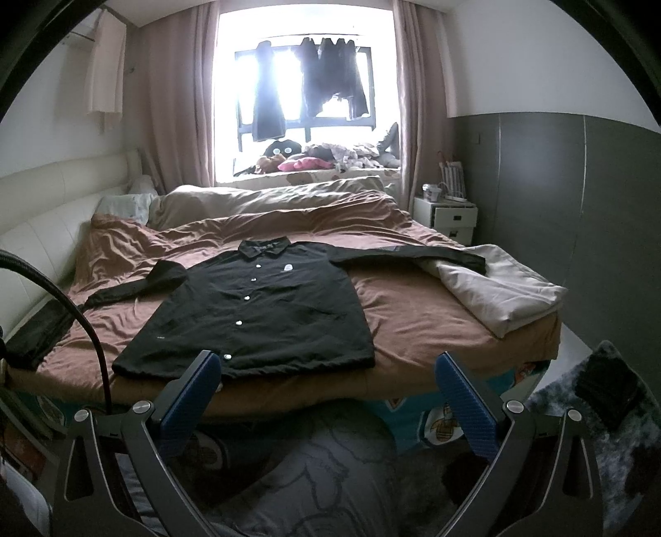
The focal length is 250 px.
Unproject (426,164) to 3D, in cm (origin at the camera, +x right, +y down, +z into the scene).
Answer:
(75.5, -84.2, 168.5)

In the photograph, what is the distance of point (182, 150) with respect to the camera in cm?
146.5

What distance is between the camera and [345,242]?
869 millimetres

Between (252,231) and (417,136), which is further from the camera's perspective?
(417,136)

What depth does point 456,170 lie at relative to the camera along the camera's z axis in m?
1.62

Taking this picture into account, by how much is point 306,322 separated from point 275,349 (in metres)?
0.08

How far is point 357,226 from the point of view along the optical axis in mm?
1020

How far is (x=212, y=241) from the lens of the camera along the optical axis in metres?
0.99

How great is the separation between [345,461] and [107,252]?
1.13m

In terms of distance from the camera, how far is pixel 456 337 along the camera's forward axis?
393mm

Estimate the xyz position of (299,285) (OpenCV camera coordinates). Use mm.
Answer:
(-56, 15, 572)

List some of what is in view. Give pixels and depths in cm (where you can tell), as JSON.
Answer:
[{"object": "white nightstand", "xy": [446, 215], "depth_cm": 153.5}, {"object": "folded beige blanket", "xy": [496, 285]}]

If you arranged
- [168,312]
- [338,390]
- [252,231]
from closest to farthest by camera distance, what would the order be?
[338,390] → [168,312] → [252,231]

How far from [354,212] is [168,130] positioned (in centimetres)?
144.8

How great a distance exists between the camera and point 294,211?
42.80 inches

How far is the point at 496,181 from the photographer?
1437 mm

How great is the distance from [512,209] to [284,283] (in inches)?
63.78

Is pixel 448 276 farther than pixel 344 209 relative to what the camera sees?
No
